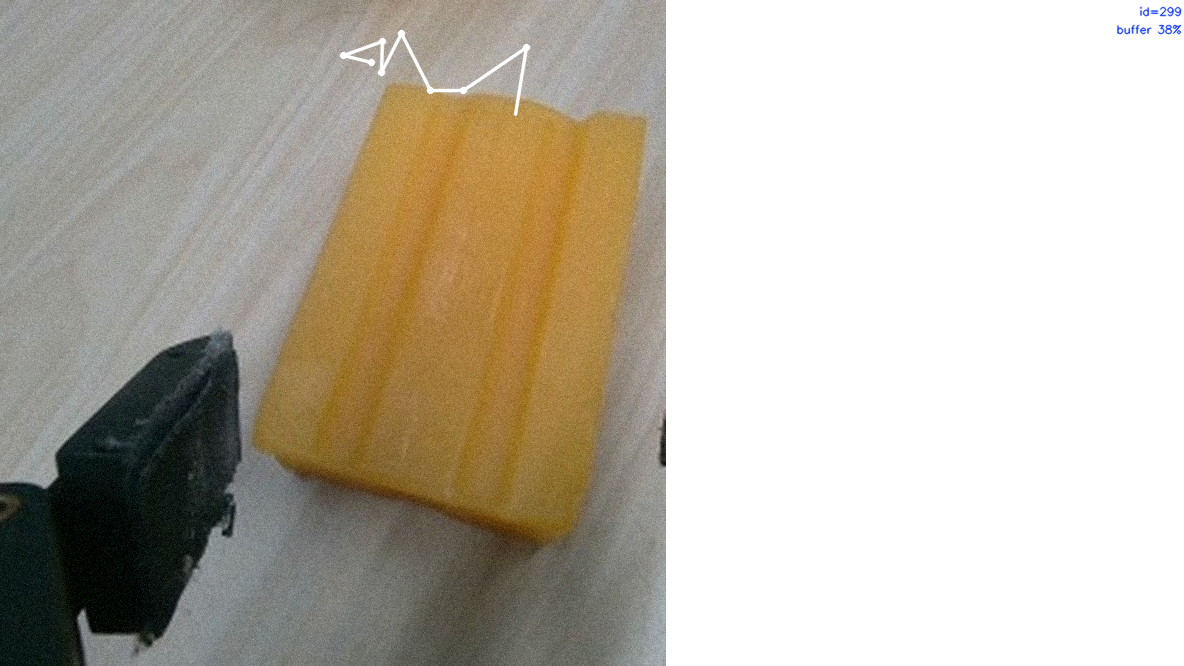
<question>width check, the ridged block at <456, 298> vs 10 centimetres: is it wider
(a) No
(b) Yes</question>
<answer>a</answer>
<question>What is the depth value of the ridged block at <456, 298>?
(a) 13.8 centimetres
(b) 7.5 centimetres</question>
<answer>a</answer>
